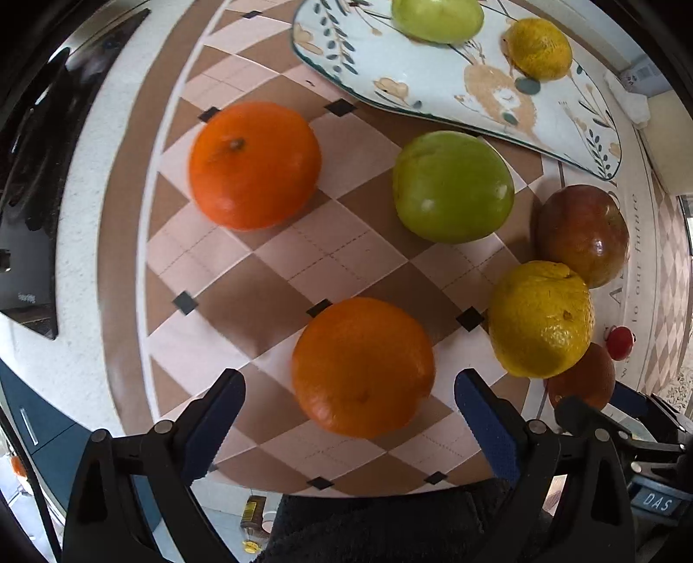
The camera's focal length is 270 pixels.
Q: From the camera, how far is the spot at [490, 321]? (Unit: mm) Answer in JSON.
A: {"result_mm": 121}
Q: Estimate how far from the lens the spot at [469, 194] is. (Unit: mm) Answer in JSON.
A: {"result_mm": 88}
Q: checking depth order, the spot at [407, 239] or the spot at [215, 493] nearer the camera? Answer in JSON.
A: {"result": "spot at [407, 239]"}
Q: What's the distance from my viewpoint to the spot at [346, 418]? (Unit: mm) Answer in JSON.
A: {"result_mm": 94}
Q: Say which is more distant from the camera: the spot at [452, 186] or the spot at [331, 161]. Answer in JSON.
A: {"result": "spot at [331, 161]"}
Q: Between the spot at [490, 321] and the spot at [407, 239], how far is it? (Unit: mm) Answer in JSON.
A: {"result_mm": 61}
